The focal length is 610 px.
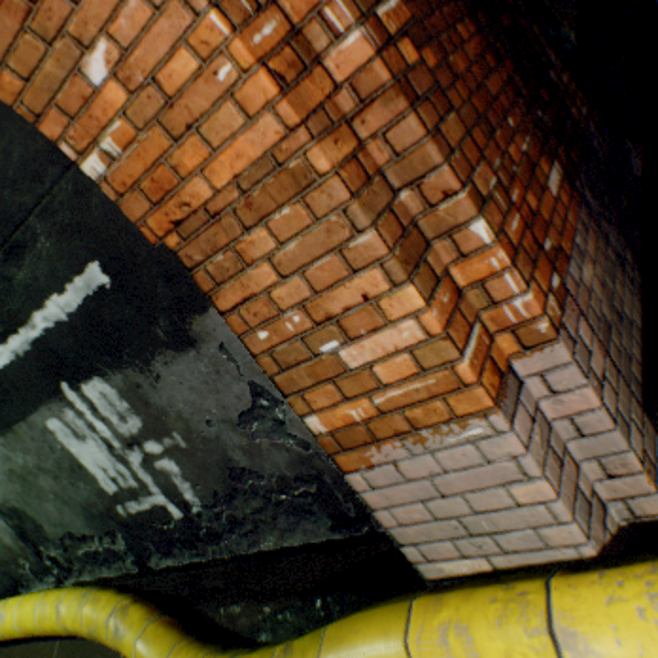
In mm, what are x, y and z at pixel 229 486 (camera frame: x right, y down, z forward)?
(-647, 1006, 3754)

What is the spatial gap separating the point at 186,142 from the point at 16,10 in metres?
0.55

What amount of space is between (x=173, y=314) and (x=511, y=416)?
6.04ft

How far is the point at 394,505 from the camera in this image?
2.26 meters

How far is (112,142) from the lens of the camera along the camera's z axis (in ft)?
5.87

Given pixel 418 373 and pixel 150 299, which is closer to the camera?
pixel 418 373

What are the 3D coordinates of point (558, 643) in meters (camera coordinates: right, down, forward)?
(0.63, 0.90, 1.80)

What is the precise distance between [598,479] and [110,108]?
201 cm

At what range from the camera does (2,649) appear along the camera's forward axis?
6.05 metres

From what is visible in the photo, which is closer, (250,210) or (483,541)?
(250,210)

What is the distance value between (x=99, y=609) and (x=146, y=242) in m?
3.21

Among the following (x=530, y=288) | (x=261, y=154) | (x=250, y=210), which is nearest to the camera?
(x=261, y=154)

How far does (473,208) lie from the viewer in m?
1.90

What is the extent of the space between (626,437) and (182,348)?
6.87 ft

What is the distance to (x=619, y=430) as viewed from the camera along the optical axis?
7.03 ft

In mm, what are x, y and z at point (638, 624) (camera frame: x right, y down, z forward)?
(796, 784, 1711)

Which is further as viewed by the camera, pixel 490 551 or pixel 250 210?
pixel 490 551

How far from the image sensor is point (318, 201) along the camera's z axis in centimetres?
173

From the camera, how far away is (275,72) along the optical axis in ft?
5.23

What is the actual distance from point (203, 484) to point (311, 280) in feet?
7.94

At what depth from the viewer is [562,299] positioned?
7.26 feet

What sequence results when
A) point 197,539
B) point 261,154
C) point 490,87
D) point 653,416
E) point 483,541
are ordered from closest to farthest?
point 261,154
point 483,541
point 653,416
point 490,87
point 197,539

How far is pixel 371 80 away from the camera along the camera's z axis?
1806mm
